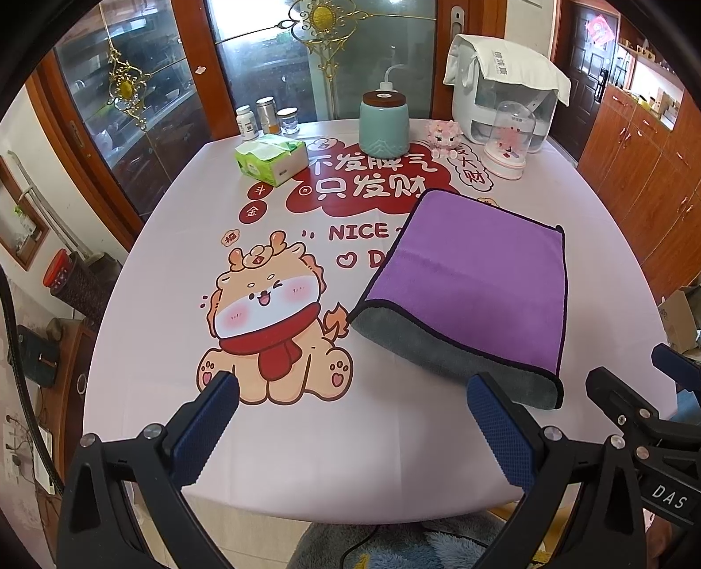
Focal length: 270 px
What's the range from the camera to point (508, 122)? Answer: The depth is 42.0 centimetres.
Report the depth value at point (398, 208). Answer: It's about 45.3 centimetres away.
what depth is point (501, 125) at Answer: Roughly 43.6 centimetres.
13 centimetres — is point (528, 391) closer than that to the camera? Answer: no
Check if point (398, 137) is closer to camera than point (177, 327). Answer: no
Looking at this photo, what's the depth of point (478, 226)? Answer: 41.5 centimetres.
